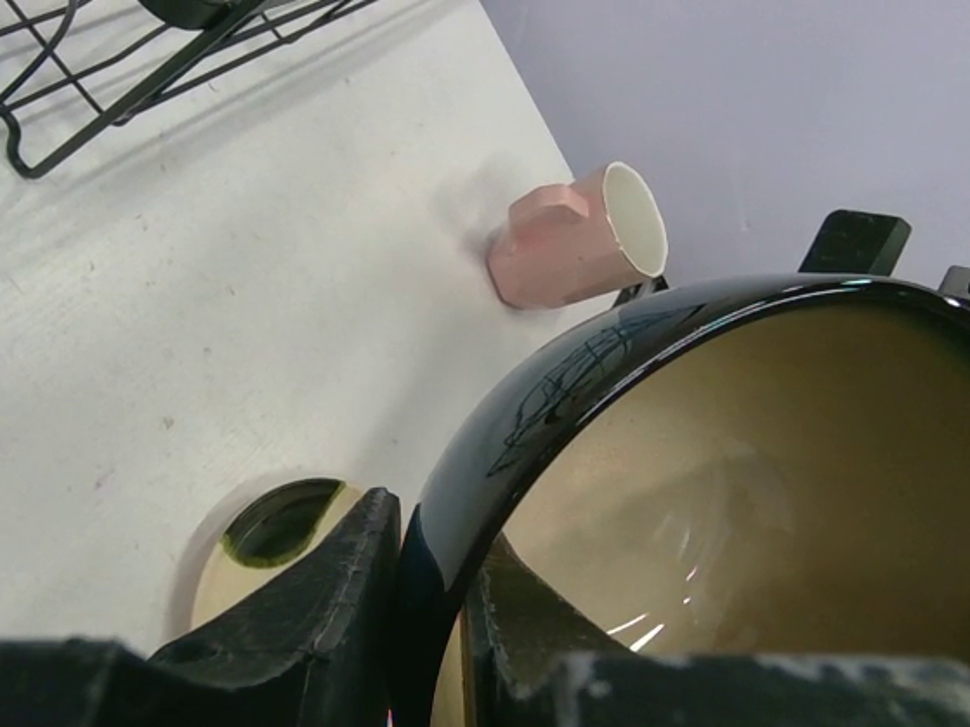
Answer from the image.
Which side of the image would the cup move toward on its way to the dish rack at pixel x=56, y=59, the left or the right? left
In this photo, which way must the dish rack at pixel x=56, y=59 travel vertically to reach the cup: up or down? down
When the cup is the comparison point, does the dish rack at pixel x=56, y=59 sit farther from the camera or closer to it? closer
